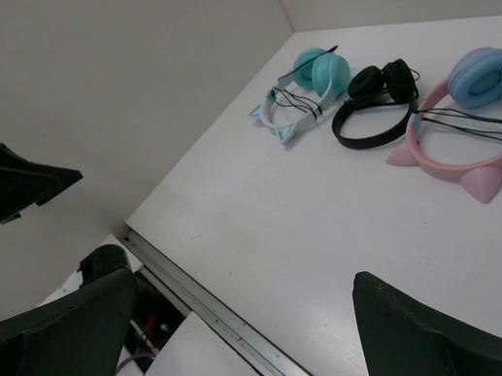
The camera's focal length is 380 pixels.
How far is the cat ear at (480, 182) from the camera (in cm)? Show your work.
Real span ≈ 4.1 cm
Edges: (472, 194), (492, 167)
Span in the image = √((492 − 472)² + (194 − 167)²) = 34 px
Depth = focal length × real span ÷ span in the image = 380 × 4.1 ÷ 34 = 45.8 cm
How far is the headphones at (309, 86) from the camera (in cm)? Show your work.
Real span ≈ 19.3 cm
Edges: (271, 131), (337, 55)
Span in the image = √((337 − 271)² + (131 − 55)²) = 101 px
Depth = focal length × real span ÷ span in the image = 380 × 19.3 ÷ 101 = 72.6 cm
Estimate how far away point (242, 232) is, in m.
0.690
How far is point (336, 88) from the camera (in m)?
0.740
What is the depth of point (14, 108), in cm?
70.8
